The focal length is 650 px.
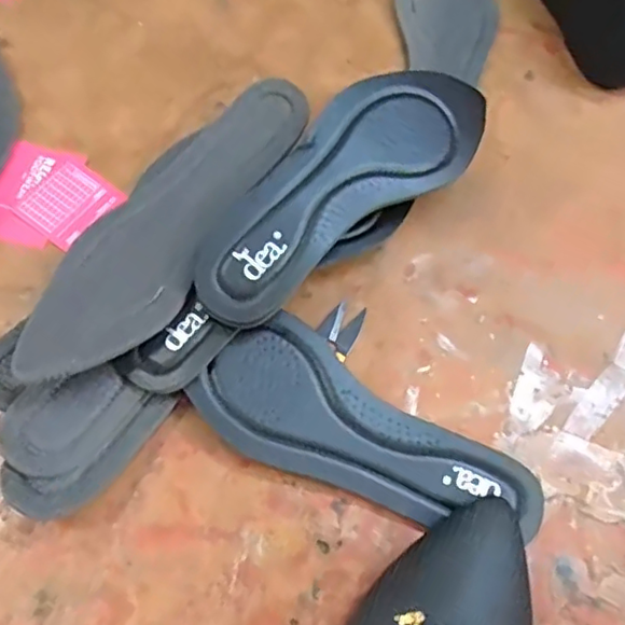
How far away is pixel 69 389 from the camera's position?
357 mm

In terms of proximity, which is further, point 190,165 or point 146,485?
point 190,165

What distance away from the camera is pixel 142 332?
0.357m

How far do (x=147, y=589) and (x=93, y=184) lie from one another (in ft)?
0.844

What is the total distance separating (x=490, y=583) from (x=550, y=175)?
0.935 ft

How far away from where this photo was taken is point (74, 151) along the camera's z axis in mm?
446

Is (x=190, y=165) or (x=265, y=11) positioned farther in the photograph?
(x=265, y=11)

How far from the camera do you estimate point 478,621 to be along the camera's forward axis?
300 mm

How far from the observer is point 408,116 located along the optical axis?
1.350 ft

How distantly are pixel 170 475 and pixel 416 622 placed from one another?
0.149 m

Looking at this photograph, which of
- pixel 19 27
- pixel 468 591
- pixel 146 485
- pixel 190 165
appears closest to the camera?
pixel 468 591

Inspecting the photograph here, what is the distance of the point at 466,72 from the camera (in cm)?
48.5

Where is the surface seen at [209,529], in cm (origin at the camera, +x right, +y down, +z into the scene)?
(-5.5, 11.7, 34.8)

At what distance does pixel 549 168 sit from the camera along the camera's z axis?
463 millimetres

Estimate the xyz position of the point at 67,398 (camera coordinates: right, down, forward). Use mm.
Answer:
(-134, 47, 355)

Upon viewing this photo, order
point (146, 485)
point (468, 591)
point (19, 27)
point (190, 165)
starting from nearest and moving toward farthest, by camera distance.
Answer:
point (468, 591), point (146, 485), point (190, 165), point (19, 27)

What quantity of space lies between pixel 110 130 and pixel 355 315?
0.220m

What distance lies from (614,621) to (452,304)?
0.641 ft

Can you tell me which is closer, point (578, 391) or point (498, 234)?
point (578, 391)

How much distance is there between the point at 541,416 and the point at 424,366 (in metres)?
0.074

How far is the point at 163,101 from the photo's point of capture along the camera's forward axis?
1.538 ft

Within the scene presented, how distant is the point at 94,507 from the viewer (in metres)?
0.347

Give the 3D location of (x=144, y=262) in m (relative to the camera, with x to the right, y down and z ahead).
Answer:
(-0.098, -0.029, 0.380)
